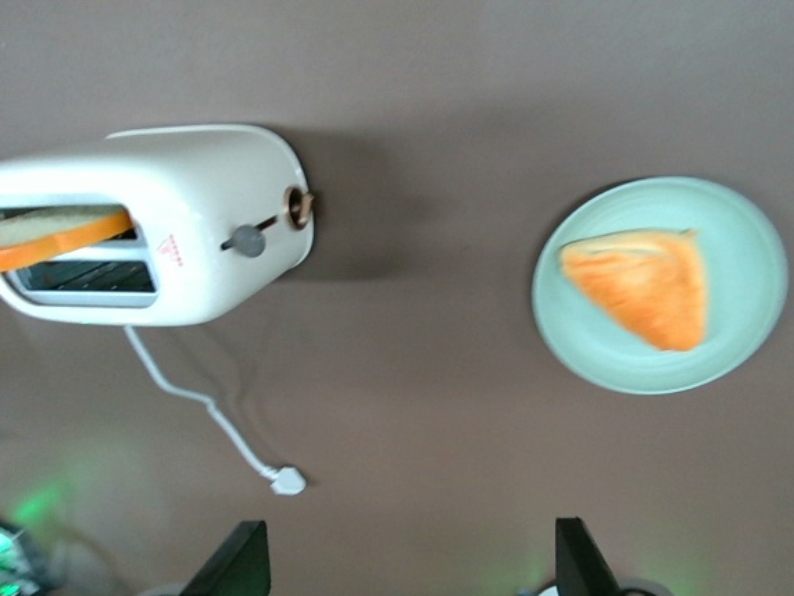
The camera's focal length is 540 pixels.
<question>How far to the left or right of where the gripper is pointing is the triangular pastry near [643, 277], in m? A rough figure will do.</question>
<answer>Right 0.16 metres</answer>
<question>What do the fingertips have to move, sideways, up/down and forward/back, to reach the pale green plate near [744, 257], in m? A rough figure will do.</question>
<answer>Right 0.25 metres, up 0.08 metres, forward 0.29 metres</answer>
<question>For alignment with the white toaster, what lateral step should the arm take, in m? A rough figure will do.</question>
<answer>Left 0.16 metres</answer>
<question>Please report the distance between the lens and the white toaster. Use m. A rough figure will do.</question>
<answer>0.38 metres</answer>
